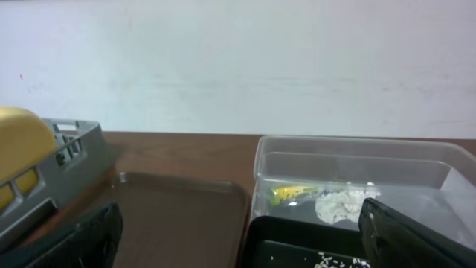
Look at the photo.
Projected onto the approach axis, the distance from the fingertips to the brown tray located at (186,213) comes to 24.3 cm.
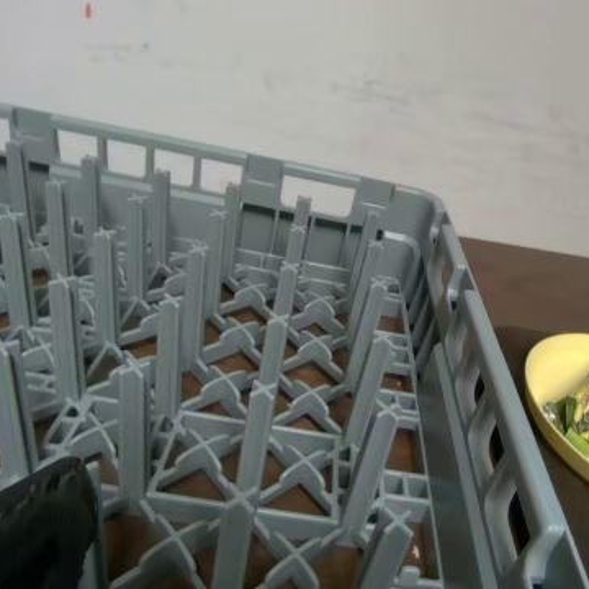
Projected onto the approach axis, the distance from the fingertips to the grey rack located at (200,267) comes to 21.8 cm.
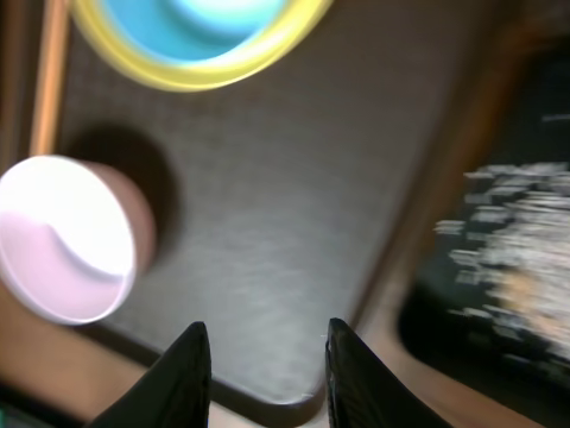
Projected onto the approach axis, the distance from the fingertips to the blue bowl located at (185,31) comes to 19.5 cm.
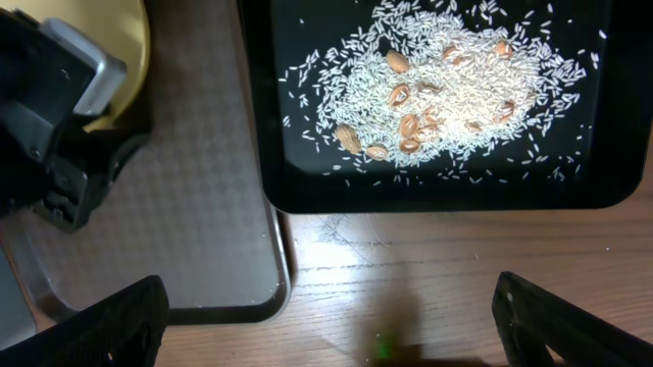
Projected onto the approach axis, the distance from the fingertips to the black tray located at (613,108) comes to 17.3 cm.
